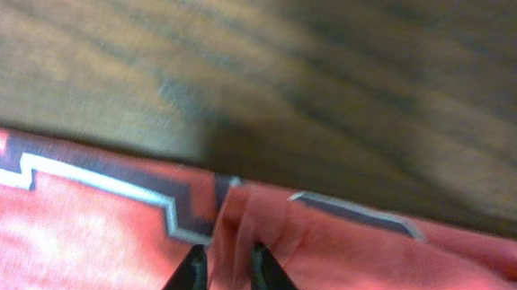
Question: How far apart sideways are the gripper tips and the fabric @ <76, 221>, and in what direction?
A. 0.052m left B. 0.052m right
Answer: A.

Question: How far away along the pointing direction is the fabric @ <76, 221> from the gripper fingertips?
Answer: 0.011m

